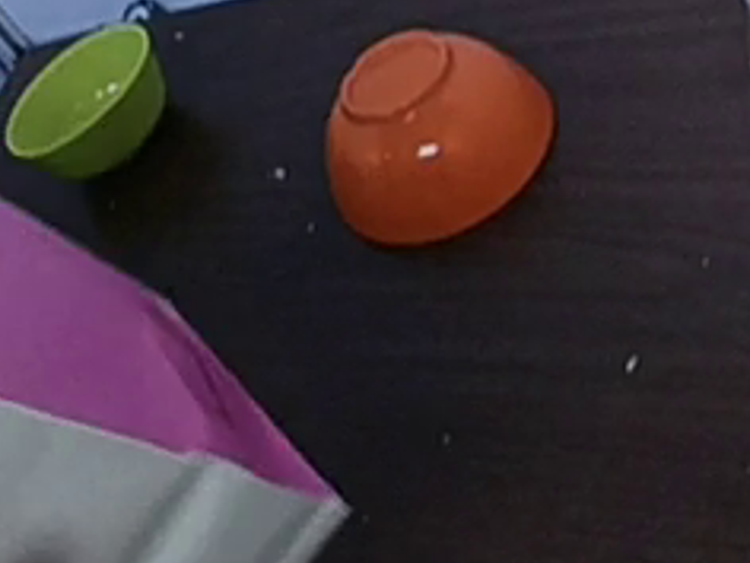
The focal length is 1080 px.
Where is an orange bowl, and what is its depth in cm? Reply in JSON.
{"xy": [440, 128], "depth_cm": 47.6}
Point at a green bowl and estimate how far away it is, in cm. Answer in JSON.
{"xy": [115, 103], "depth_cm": 60.3}
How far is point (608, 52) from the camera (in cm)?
52.6
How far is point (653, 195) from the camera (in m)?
0.462
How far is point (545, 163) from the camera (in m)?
0.498
